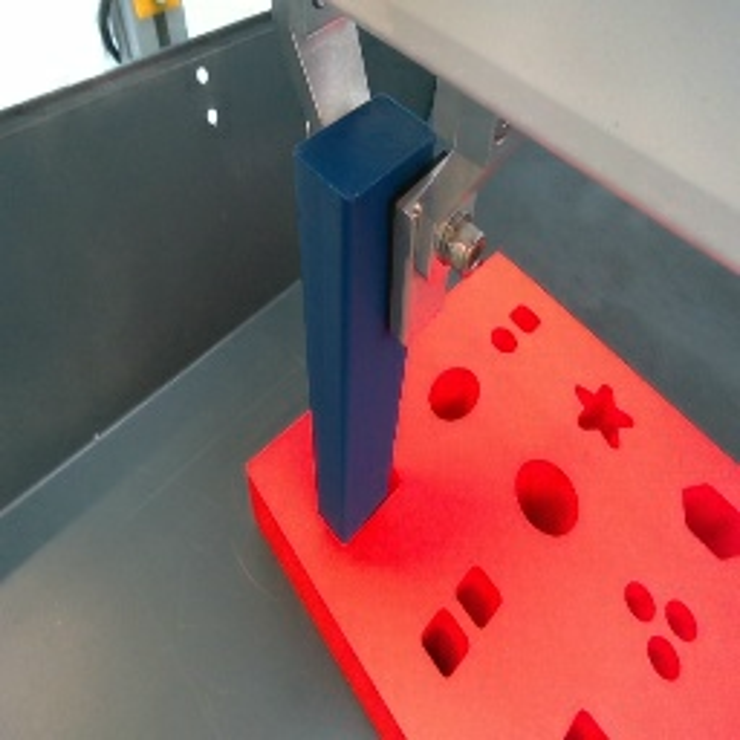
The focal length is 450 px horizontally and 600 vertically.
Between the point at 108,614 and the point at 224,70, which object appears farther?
the point at 224,70

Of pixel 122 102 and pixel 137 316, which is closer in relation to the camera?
pixel 122 102

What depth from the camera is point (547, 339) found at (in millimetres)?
309

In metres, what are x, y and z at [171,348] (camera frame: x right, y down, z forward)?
(-0.136, -0.012, 0.322)

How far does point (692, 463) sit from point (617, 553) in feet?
0.252

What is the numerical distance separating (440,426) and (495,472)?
0.120ft

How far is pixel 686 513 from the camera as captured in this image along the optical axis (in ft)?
0.895

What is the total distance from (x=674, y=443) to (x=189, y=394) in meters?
0.321

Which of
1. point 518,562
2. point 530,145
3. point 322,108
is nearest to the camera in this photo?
point 322,108

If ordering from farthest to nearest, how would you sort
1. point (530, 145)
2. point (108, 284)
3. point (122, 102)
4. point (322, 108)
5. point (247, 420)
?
point (530, 145) → point (247, 420) → point (108, 284) → point (122, 102) → point (322, 108)

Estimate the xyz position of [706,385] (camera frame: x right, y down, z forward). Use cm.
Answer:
(25.3, 0.9, 32.8)

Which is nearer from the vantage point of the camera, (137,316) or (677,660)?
(677,660)

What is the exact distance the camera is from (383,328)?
5.71 inches

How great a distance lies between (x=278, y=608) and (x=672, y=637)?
0.203 metres

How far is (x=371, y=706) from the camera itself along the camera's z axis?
21.9cm

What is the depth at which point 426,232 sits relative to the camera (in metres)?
0.121

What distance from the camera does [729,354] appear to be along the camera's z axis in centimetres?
32.2

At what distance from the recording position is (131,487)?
286 millimetres

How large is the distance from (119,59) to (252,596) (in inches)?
11.78

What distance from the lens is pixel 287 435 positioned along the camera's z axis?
258 mm

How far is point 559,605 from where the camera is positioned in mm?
221

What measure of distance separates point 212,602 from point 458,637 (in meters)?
0.138

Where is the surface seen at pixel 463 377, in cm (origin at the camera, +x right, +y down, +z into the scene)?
(6.7, 0.4, 29.4)
